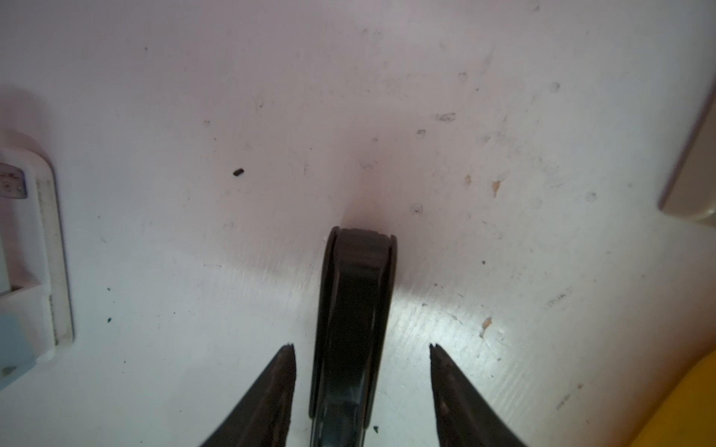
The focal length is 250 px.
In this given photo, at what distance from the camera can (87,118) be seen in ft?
0.385

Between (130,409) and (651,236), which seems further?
(130,409)

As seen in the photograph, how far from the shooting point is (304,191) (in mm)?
115

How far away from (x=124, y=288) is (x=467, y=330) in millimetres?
179

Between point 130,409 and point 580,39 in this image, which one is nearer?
point 580,39

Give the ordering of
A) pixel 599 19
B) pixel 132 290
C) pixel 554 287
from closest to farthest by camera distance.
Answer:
pixel 599 19 < pixel 554 287 < pixel 132 290

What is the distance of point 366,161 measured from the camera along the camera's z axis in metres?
0.110

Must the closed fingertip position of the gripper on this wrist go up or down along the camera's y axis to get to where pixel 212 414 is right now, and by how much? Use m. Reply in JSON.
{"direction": "down", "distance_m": 0.056}

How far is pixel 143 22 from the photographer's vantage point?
0.107 m

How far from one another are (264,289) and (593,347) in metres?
0.160

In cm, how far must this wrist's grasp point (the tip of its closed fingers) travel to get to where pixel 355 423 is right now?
2.4

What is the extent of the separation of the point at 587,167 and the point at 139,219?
20.6 centimetres

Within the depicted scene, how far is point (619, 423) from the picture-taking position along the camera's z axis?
0.407 ft

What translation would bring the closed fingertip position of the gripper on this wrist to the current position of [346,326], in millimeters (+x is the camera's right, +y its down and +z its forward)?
(-4, -14, -4)

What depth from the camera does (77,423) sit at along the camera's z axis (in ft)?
0.512

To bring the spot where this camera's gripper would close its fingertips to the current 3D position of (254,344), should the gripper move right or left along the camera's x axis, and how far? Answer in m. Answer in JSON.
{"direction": "left", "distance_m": 0.055}

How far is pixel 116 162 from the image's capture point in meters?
0.120

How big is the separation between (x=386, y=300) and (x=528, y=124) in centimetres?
8.7

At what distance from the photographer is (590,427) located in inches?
4.96

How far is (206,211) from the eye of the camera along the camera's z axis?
0.397ft

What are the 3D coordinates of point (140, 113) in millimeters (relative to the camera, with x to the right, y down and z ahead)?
(-100, -46, 115)

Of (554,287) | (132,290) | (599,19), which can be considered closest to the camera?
(599,19)

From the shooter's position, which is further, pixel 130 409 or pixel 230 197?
pixel 130 409

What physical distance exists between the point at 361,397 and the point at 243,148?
0.110 metres

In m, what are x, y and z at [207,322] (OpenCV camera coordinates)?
(-0.080, 0.051, 0.133)

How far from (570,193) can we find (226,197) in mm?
152

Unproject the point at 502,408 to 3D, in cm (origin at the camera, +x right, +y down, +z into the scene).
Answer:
(7.4, 9.1, 12.8)
